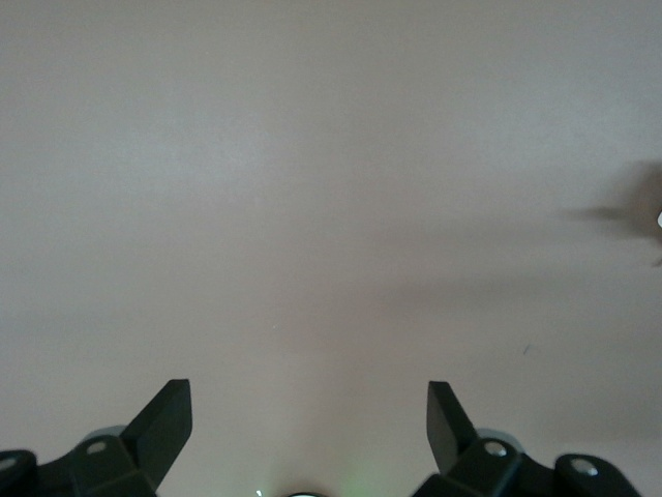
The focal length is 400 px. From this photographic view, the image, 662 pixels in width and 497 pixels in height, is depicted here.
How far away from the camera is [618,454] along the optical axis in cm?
67.6

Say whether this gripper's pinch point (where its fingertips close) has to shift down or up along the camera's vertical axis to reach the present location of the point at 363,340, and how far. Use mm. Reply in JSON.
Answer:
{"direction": "down", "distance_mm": 78}

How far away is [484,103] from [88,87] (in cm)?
57.9

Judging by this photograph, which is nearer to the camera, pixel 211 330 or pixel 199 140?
pixel 199 140

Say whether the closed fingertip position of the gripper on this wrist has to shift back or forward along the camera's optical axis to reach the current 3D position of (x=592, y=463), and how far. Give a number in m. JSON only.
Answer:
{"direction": "back", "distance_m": 0.070}

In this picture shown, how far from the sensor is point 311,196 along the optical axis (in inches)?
23.86

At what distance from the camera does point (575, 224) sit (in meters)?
0.611

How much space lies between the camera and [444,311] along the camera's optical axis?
25.05 inches

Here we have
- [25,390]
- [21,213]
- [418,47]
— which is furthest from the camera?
[25,390]

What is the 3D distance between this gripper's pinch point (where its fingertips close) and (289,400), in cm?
53.4

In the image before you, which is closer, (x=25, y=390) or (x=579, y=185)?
(x=579, y=185)

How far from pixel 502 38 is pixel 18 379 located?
92.5 cm

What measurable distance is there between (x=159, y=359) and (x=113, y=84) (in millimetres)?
428

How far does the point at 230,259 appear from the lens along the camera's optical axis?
623 mm

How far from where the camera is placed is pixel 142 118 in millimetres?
588

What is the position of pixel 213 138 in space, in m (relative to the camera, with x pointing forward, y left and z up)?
(0.592, 0.179, 0.170)

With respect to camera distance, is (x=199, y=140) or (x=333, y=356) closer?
(x=199, y=140)

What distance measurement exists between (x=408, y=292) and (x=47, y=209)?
57.3 cm

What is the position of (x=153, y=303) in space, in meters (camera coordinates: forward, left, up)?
(0.636, 0.288, -0.081)

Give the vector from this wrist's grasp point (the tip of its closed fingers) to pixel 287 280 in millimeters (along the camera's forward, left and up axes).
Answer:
(464, 63, 20)

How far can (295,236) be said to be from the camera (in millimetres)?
617

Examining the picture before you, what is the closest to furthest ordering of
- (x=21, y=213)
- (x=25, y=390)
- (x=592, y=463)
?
(x=592, y=463), (x=21, y=213), (x=25, y=390)

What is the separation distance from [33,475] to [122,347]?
619 mm

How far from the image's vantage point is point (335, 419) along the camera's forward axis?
0.669 meters

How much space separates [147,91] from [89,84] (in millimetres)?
85

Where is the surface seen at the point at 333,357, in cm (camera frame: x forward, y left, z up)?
(65.0, 0.1, -17.0)

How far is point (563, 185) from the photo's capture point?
60.1 centimetres
